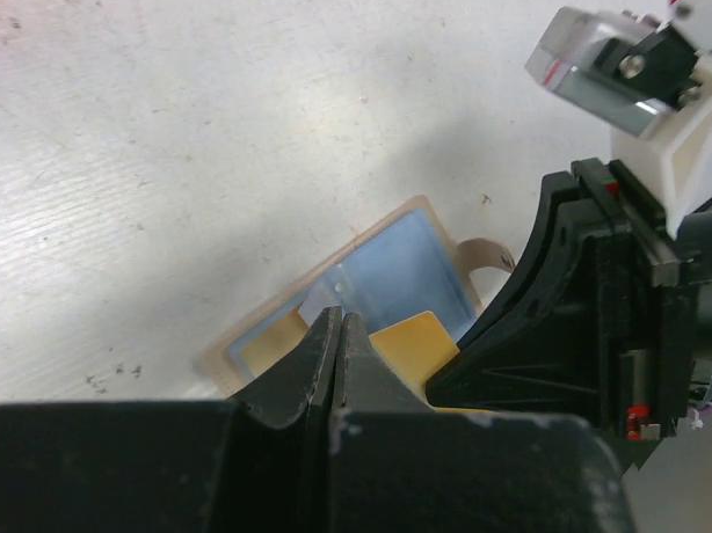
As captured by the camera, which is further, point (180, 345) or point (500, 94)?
point (500, 94)

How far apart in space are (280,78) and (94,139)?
0.311 feet

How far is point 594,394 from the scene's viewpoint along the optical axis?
0.595ft

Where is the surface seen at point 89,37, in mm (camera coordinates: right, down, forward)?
(-116, -100, 198)

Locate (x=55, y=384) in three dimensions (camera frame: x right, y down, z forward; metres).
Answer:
(-0.128, 0.050, 0.191)

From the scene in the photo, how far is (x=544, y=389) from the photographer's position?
0.19m

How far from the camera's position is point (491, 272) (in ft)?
1.00

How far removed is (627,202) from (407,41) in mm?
174

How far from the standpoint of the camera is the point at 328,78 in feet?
0.82

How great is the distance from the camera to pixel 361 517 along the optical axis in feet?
0.09

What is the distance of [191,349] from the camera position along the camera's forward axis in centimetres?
21.7

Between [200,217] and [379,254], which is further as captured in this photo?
[379,254]

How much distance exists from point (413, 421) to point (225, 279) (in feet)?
0.67

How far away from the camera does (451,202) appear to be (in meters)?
0.29

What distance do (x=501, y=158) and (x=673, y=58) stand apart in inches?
7.44

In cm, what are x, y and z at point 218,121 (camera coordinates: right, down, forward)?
(-6.7, -7.1, 22.3)

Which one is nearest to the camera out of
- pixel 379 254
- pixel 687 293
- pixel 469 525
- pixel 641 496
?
pixel 469 525

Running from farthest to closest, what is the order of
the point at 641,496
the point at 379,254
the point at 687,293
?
the point at 641,496 > the point at 379,254 > the point at 687,293

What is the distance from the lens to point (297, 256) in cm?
24.2

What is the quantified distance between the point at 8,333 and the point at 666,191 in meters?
0.25

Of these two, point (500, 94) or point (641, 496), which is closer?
point (500, 94)

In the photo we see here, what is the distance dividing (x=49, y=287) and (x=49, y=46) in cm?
10.2

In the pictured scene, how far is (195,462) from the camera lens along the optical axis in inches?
1.22
